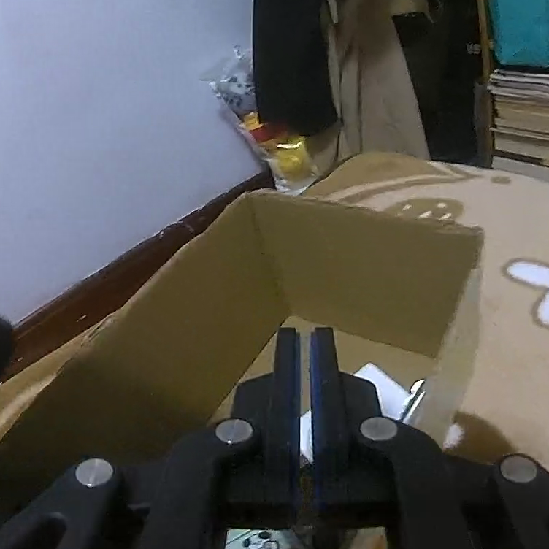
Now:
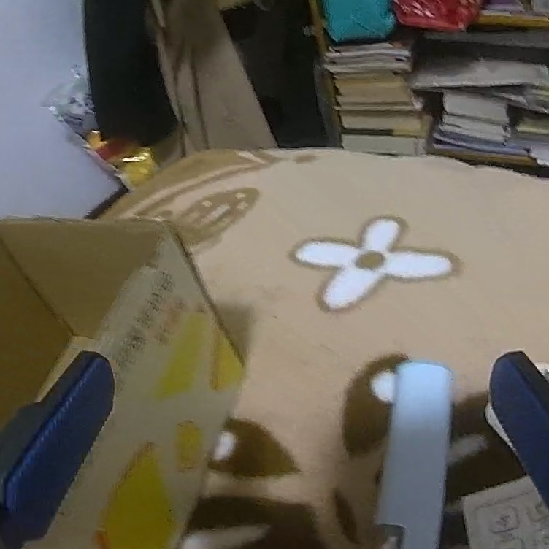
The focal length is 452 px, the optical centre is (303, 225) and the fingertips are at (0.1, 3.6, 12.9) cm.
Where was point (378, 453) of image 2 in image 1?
out of view
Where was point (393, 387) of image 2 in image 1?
out of view
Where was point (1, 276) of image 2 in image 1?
[244, 247]
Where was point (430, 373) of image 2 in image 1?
out of view
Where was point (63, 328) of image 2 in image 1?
[285, 306]
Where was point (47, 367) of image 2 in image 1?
[264, 341]
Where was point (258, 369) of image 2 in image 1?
[483, 369]
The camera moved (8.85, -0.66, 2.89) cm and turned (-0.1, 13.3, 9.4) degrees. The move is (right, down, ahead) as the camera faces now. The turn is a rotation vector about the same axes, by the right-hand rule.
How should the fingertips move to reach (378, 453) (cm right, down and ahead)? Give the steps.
Same point in image 1: out of view, so can't triangulate
Depth by eye: about 19.1 cm
Right of the camera: about 3.5 cm
Down from the camera: about 10.8 cm
Offset = (right, down, depth) - fingertips = (3.5, 10.8, 19.1) - (0.1, 3.6, 12.9) = (3.4, 7.2, 6.2) cm
Would the fingertips close on that exact spot? no
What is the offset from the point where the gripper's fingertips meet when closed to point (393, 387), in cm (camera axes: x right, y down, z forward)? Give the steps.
Same point in image 1: out of view, so can't triangulate
Depth by eye: about 21.8 cm
Right of the camera: about 4.6 cm
Down from the camera: about 8.3 cm
Offset = (right, down, depth) - fingertips = (4.6, 8.3, 21.8) - (0.1, 3.6, 12.9) = (4.5, 4.7, 8.9) cm
Would the fingertips close on that exact spot? no
